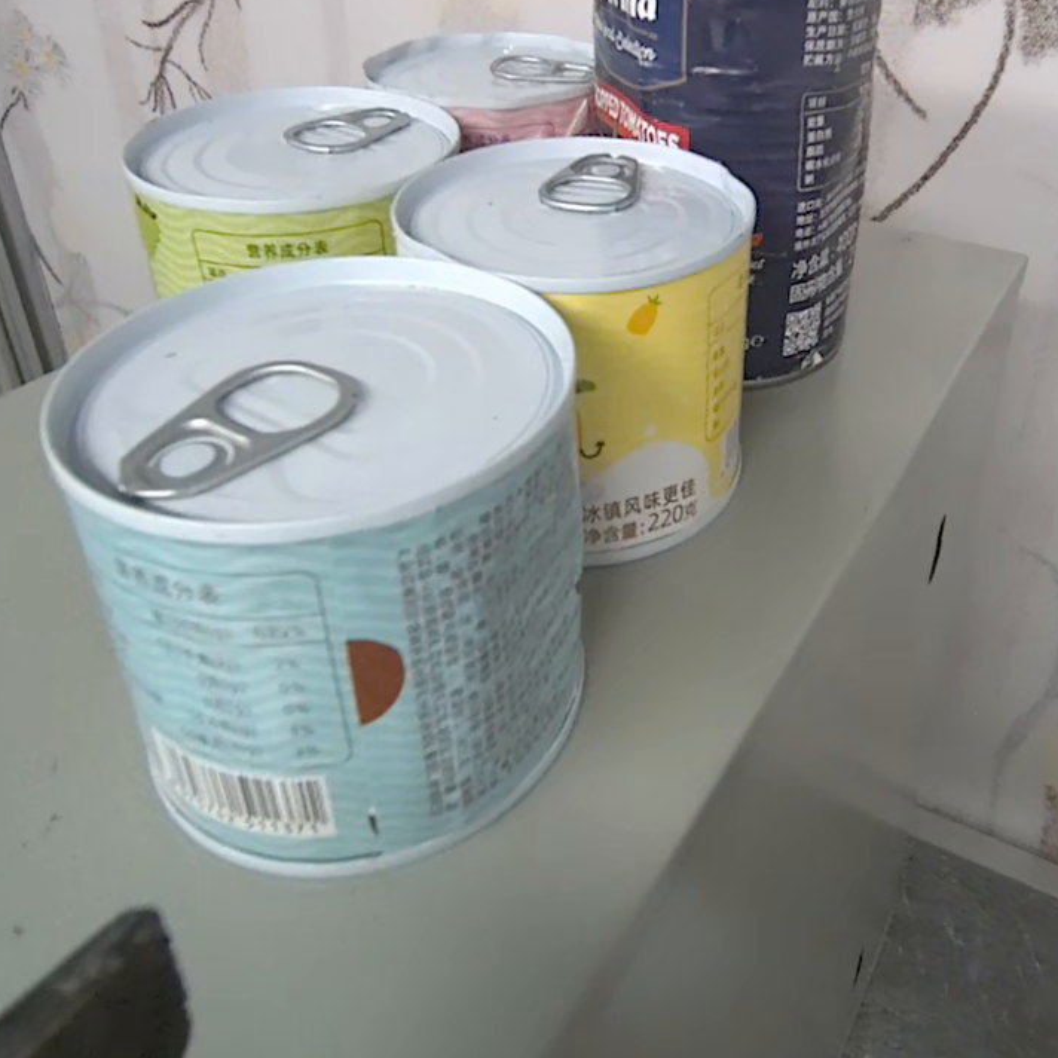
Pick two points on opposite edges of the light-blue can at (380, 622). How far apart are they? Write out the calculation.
Real size ~ 9.5 cm
Edge pixels: (264, 269), (454, 843)
Size in pixels = sqrt((454 - 264)**2 + (843 - 269)**2) = 605 px
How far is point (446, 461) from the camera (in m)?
0.137
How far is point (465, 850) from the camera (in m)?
0.155
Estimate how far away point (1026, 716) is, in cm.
56.1
